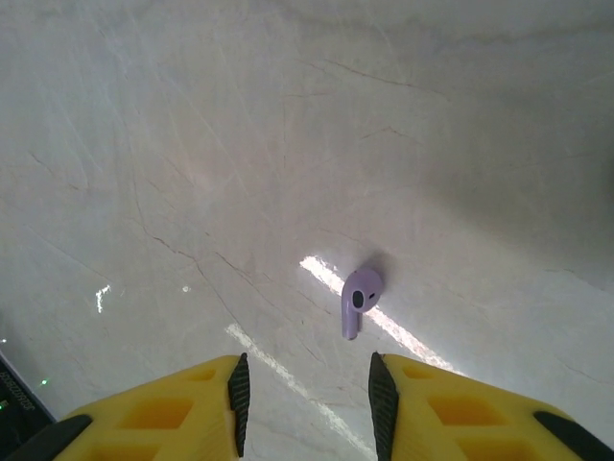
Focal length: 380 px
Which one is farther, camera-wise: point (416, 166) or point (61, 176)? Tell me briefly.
It would be point (61, 176).
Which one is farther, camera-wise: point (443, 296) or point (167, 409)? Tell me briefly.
It would be point (443, 296).
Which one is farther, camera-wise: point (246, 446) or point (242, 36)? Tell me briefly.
It would be point (246, 446).
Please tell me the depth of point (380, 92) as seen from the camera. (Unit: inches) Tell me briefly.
Roughly 4.9 inches.
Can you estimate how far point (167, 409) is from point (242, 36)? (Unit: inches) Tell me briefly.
Around 5.1 inches.
